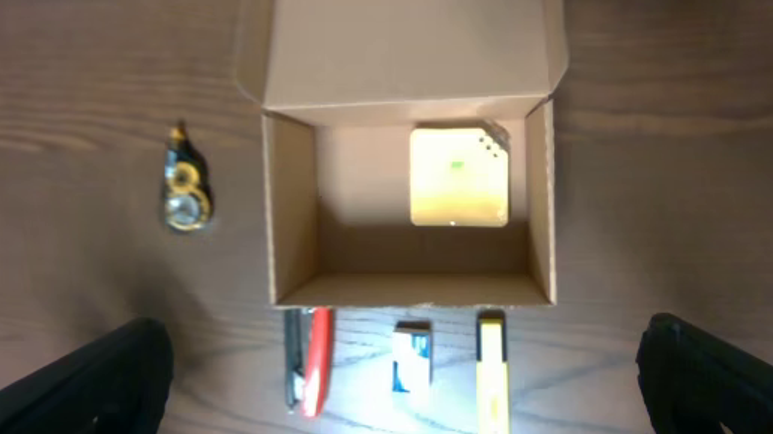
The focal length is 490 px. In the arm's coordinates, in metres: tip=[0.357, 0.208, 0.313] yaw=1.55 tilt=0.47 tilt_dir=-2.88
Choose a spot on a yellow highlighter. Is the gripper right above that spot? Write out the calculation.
Yellow highlighter: at (492, 338)
Spot straight below the gripper: (453, 227)
Error right in the picture ≈ 0.032 m
Error up in the picture ≈ -0.090 m
Picture right, in the arm's axes = (cos(yaw), sin(yaw)) = (cos(1.55), sin(1.55)) = (0.021, 1.000)
Picture up, in the arm's axes = (-sin(yaw), cos(yaw)) = (-1.000, 0.021)
Move = error right × picture right + error up × picture up = 0.032 × (0.021, 1.000) + (-0.090) × (-1.000, 0.021) = (0.091, 0.030) m
New position = tip + move = (0.357, 0.208) + (0.091, 0.030) = (0.448, 0.238) m
Length of the move = √(0.091² + 0.030²) = 0.096 m
Lined up (within 0.02 m)? 0.096 ≥ 0.02, so no
